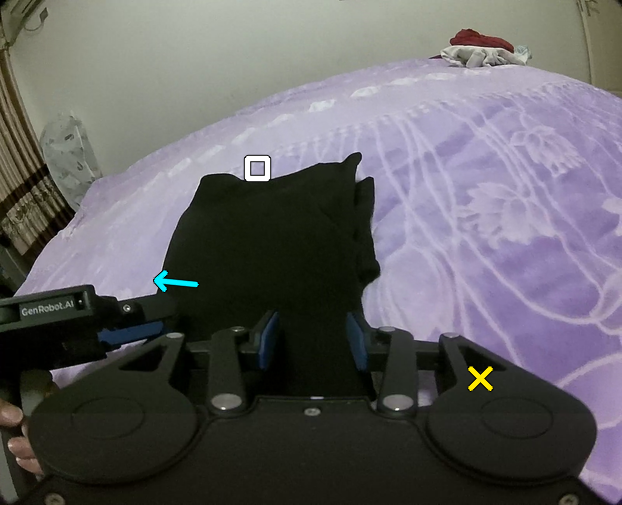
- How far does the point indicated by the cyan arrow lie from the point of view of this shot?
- The depth is 274 mm.
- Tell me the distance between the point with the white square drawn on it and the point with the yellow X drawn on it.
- Straight line: 406 mm.
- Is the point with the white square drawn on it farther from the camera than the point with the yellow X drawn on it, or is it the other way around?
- The point with the white square drawn on it is further.
